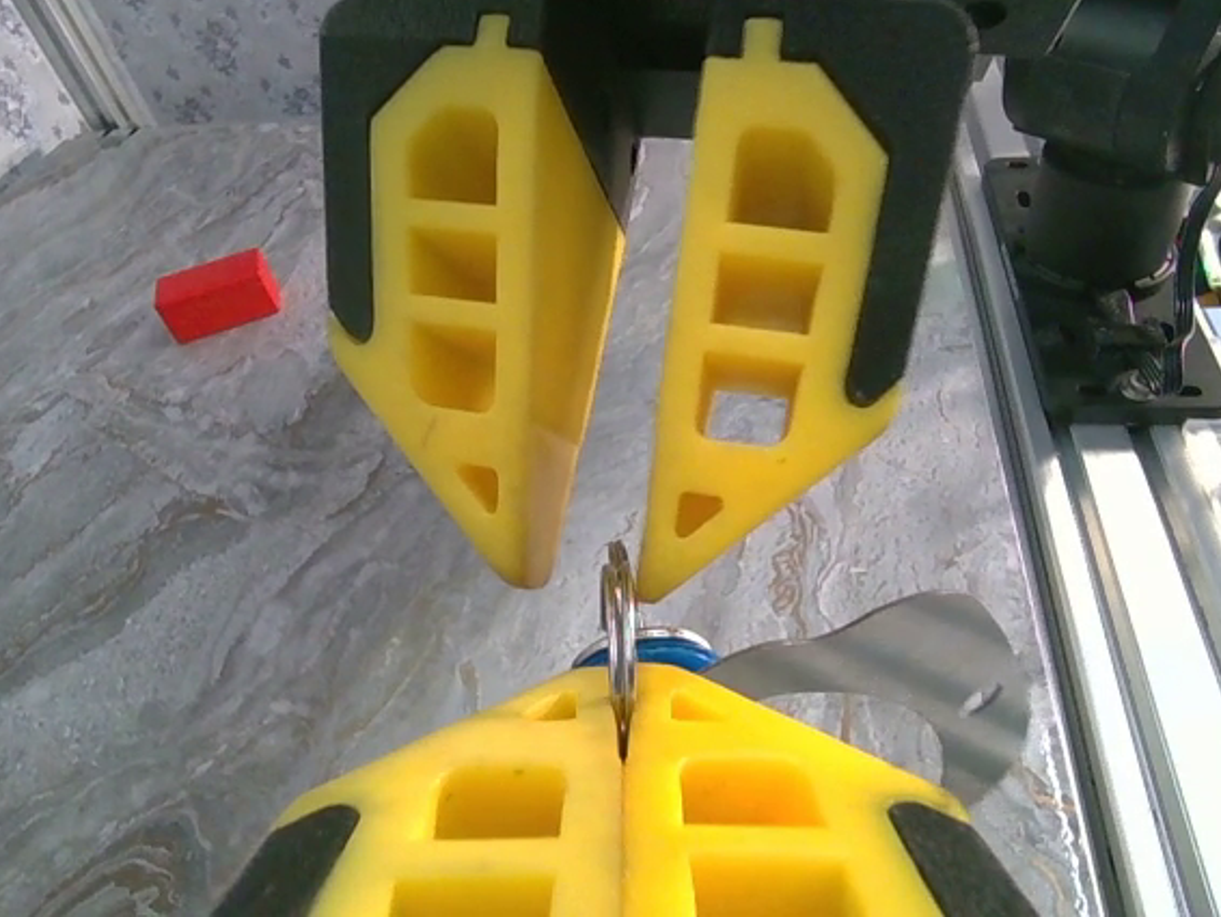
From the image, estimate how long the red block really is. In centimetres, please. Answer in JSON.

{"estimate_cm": 6.4}

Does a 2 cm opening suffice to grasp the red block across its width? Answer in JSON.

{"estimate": false}

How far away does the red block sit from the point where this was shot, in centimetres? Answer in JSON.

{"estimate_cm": 47.2}

